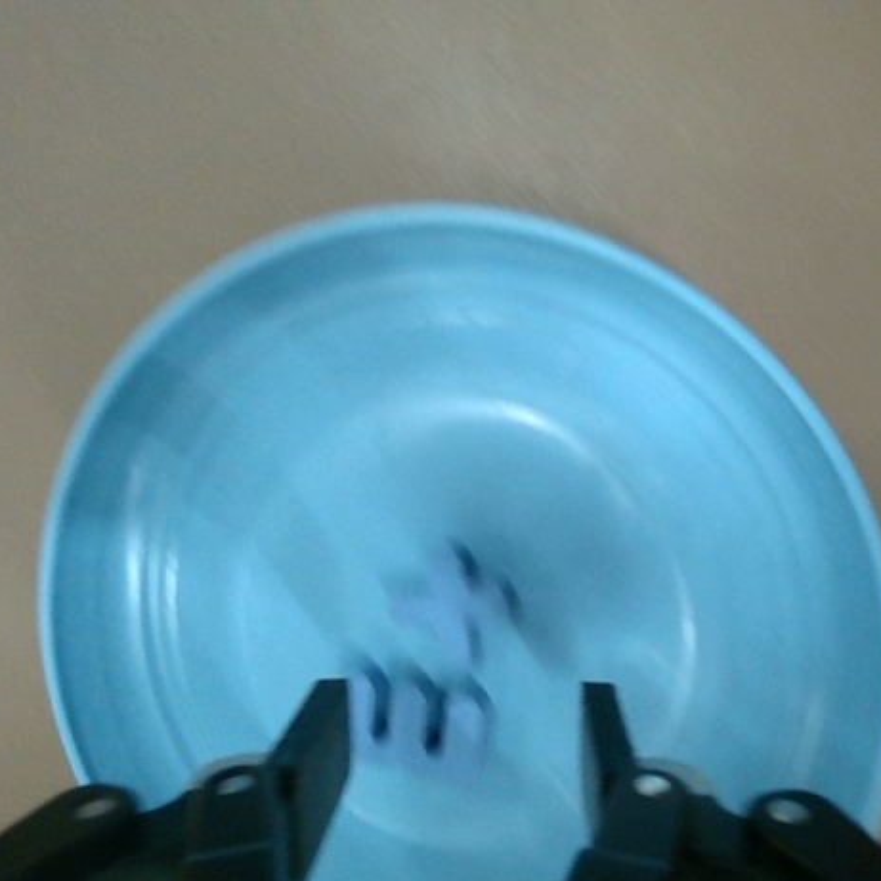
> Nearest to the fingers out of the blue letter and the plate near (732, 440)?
blue letter
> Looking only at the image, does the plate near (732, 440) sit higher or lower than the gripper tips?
higher
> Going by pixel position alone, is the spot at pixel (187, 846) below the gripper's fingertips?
yes
